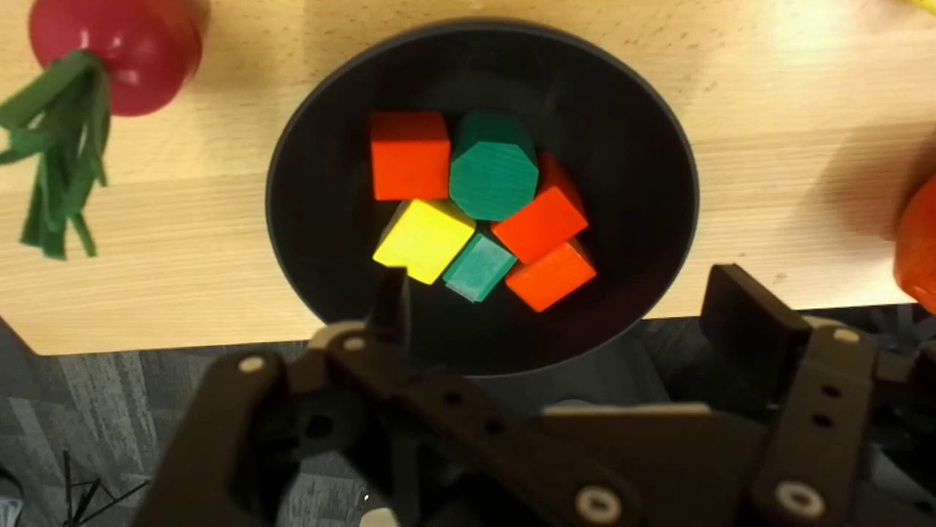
How far back from the lens is the yellow block at (425, 238) in m? 0.247 meters
What's the range from the camera to the big green block at (494, 180) in m? 0.224 meters
Planning a pinch grasp on the big green block at (494, 180): how wide is it in m? 0.036 meters
how far is it the big green block at (494, 180) to the yellow block at (425, 238)
In m, please. 0.045 meters
